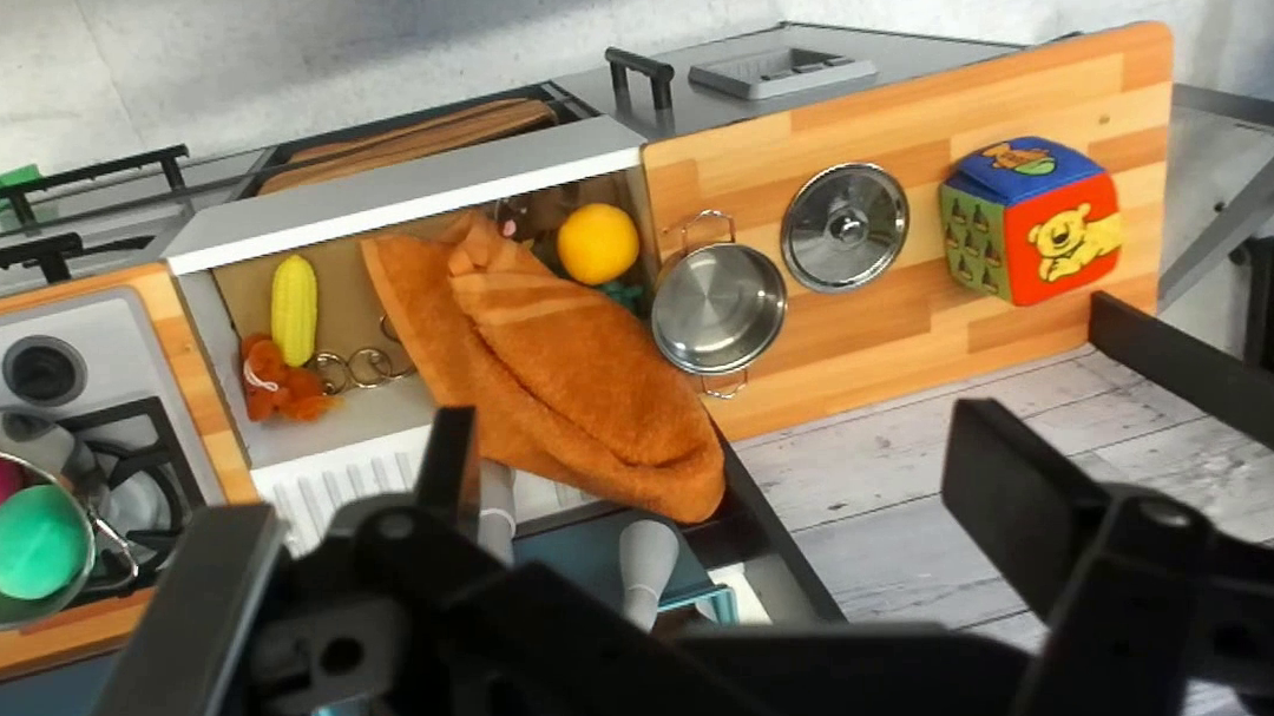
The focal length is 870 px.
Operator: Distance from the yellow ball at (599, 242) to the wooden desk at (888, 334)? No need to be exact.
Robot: I get 23 centimeters.
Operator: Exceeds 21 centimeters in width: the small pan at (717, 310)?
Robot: No.
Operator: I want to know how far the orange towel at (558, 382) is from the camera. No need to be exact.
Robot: Roughly 57 centimeters.
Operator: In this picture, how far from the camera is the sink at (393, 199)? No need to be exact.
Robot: 58 centimeters from the camera.
